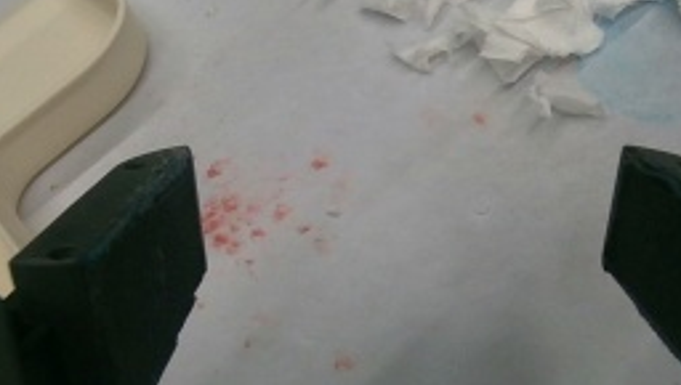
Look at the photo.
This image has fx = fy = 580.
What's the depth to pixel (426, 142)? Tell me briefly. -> I'd say 0.158 metres.
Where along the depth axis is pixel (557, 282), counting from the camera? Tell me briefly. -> The camera is 0.125 metres from pixel (557, 282).
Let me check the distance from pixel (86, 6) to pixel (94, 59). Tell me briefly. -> Roughly 0.064 metres.
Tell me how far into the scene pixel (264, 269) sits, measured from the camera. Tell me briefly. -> Looks like 0.149 metres.
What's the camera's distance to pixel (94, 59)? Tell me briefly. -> Roughly 0.186 metres.
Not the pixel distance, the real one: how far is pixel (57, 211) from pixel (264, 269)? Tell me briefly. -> Just about 0.076 metres.
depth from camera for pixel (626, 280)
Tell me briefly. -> It's about 0.098 metres away.
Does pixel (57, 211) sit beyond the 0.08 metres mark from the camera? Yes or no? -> Yes.
